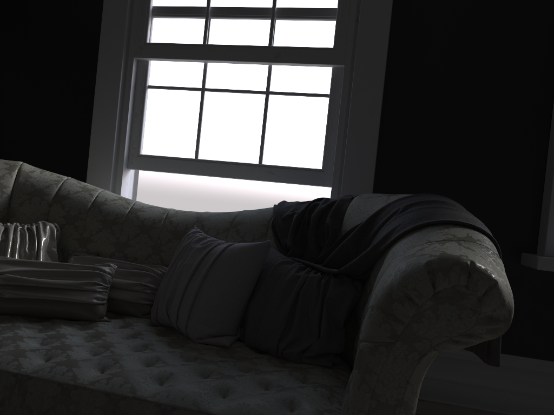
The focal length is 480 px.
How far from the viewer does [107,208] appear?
2558 mm

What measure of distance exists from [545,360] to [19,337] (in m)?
2.63

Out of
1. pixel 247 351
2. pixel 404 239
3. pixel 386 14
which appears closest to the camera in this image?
pixel 404 239

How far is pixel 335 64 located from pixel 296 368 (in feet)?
6.05

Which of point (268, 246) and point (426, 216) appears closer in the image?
point (426, 216)

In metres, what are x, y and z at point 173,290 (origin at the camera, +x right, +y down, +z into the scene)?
(-0.44, 0.32, 2.04)

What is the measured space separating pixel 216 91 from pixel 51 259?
1431 millimetres

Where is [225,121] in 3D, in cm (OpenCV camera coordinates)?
(-33, -61, 306)

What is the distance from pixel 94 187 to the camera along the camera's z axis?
8.95 feet

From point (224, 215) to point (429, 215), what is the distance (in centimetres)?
119

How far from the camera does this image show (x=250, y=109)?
3025 mm

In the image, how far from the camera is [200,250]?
2.09 metres

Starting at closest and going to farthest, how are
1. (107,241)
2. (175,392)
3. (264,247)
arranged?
(175,392) → (264,247) → (107,241)

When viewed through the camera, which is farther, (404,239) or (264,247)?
(264,247)

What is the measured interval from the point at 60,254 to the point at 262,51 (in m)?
1.65

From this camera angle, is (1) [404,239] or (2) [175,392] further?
(1) [404,239]

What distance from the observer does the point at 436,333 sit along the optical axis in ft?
3.96

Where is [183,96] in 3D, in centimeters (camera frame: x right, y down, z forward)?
(-61, -78, 312)

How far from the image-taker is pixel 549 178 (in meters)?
2.60

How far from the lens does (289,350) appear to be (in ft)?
5.89

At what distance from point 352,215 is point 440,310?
2.98 ft

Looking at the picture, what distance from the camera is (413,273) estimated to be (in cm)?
123

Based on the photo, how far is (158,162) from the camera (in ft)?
10.3
